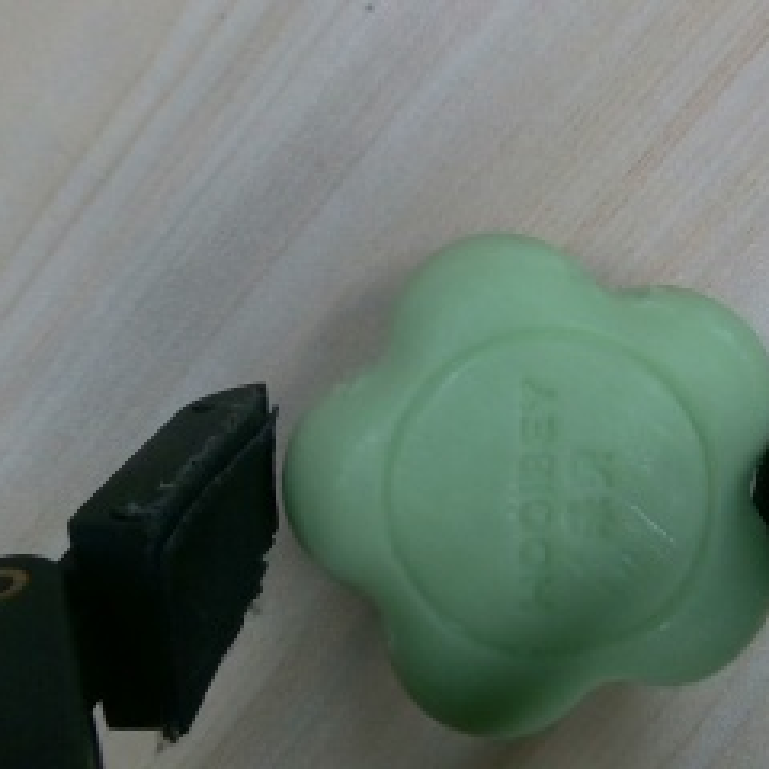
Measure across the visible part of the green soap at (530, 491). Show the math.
True span ≈ 5.9 cm
Edges: (530, 241), (530, 728)
Span in pixels = 728 - 241 = 487 px
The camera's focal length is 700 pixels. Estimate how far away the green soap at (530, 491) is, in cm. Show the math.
Depth = focal length * true span / span in pixels = 700 * 5.9 / 487 = 8.5 cm
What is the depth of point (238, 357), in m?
0.12
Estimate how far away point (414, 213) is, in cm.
11.8
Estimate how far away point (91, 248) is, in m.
0.12
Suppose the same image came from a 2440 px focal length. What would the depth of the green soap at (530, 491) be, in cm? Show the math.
Depth = focal length * true span / span in pixels = 2440 * 5.9 / 487 = 29.6 cm
